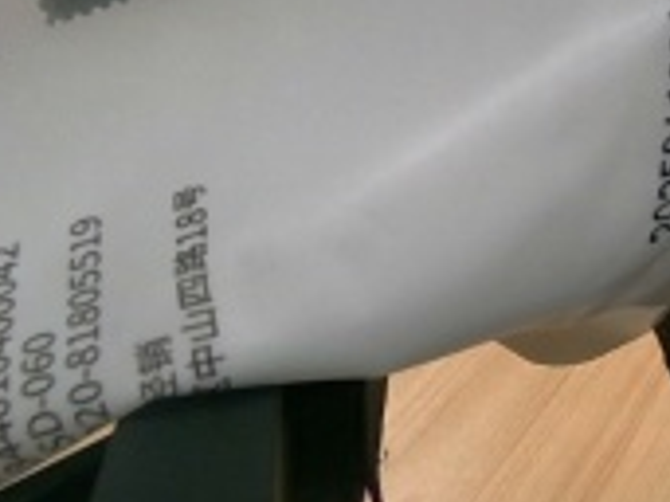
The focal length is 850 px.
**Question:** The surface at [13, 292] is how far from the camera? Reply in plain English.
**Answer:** The depth is 73 millimetres.

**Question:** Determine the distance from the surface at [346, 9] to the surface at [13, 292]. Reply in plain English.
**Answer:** Approximately 35 millimetres.

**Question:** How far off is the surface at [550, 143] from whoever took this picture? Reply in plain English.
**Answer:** The depth is 61 millimetres.

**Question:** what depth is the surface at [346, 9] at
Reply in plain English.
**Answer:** The camera is 66 millimetres from the surface at [346, 9].

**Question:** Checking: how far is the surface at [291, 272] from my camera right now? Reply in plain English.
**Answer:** Approximately 65 millimetres.

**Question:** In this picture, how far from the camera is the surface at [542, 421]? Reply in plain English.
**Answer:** The surface at [542, 421] sits about 258 millimetres away.

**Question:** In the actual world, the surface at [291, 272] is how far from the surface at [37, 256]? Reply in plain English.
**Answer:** Close to 22 millimetres.

